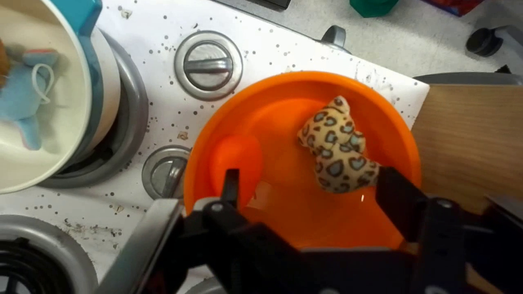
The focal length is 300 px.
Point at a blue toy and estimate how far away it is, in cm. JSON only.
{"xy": [25, 90], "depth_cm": 19.6}
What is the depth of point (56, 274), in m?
0.252
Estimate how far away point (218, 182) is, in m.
0.215
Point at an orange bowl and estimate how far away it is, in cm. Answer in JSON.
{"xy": [300, 79], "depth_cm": 19.4}
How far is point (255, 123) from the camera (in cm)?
23.1
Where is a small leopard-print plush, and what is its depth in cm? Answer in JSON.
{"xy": [337, 151], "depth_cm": 20.5}
